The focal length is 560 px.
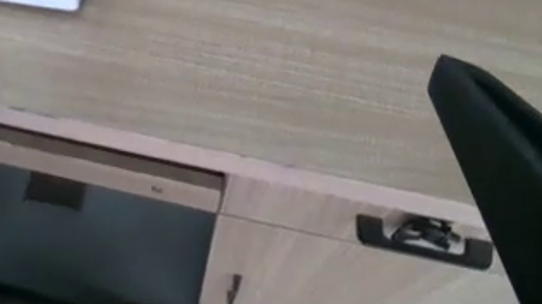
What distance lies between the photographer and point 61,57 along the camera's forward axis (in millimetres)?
395

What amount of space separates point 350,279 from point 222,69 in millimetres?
303

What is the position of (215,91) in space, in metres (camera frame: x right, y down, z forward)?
(-0.041, -0.044, 0.404)

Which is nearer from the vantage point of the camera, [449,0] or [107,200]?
[449,0]

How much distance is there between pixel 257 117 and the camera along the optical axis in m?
0.401

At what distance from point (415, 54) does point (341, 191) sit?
0.127 meters

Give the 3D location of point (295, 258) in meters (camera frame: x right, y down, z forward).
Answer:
(0.021, 0.106, 0.591)

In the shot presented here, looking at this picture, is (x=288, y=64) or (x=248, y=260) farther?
(x=248, y=260)

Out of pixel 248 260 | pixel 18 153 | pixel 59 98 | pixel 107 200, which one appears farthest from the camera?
pixel 107 200

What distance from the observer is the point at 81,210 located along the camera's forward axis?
41.43 inches

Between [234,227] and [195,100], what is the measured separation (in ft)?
0.605

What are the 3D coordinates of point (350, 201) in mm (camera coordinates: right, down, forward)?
(57, 37, 453)

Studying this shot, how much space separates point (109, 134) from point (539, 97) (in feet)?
1.043

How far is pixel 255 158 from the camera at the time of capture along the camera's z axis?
0.387 m

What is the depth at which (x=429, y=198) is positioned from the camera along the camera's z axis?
403mm

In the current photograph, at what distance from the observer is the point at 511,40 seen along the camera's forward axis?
0.476 metres

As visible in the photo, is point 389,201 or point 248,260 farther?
point 248,260

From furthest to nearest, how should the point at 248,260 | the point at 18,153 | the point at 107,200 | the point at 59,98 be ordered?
the point at 107,200
the point at 248,260
the point at 18,153
the point at 59,98

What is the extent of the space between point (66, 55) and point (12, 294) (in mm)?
728

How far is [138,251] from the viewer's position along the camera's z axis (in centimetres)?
103.7

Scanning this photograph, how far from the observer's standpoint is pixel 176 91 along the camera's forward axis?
1.307 feet

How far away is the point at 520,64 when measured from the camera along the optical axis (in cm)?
46.6

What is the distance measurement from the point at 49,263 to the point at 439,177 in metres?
0.810
